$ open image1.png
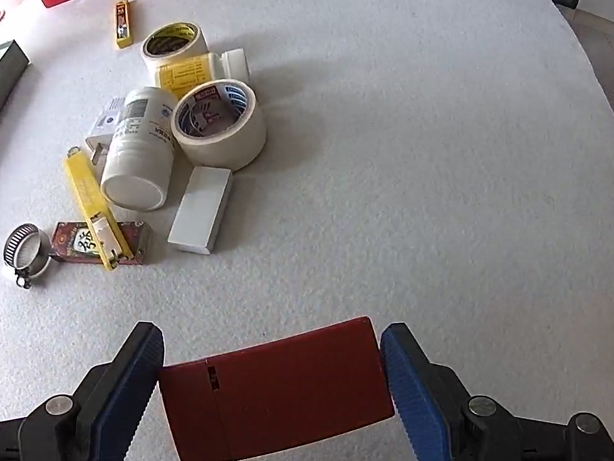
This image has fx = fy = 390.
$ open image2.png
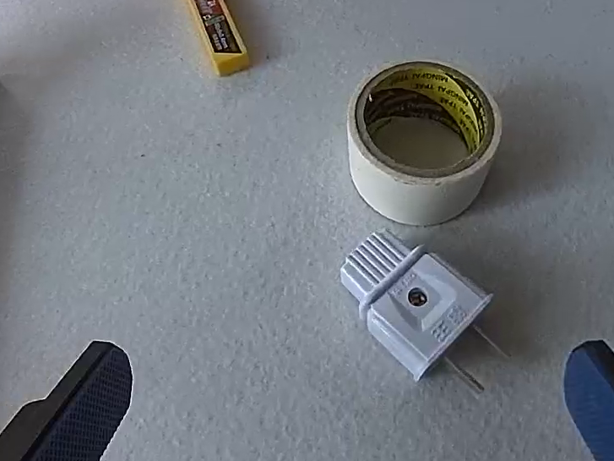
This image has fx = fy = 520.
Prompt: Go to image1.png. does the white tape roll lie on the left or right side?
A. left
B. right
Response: A

